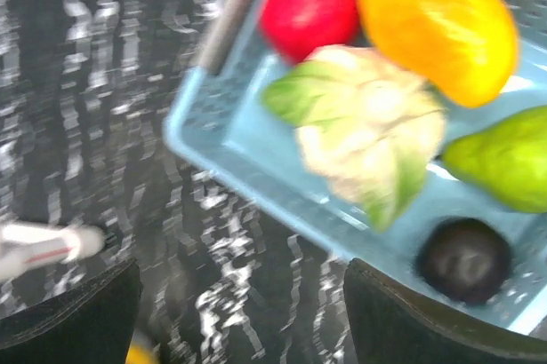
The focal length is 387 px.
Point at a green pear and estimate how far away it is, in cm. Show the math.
Position in the image: (522, 160)
Endpoints: (505, 119), (545, 211)
Size in pixels = sqrt((545 - 505)^2 + (211 - 119)^2) = 100 px
Actual size: about 6.7 cm
Distance = focal length * actual size / size in pixels = 387 * 6.7 / 100 = 25.9 cm
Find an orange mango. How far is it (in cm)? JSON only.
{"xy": [442, 40], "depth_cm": 23.3}
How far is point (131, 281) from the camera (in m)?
0.136
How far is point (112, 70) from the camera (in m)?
0.435
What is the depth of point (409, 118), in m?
0.264
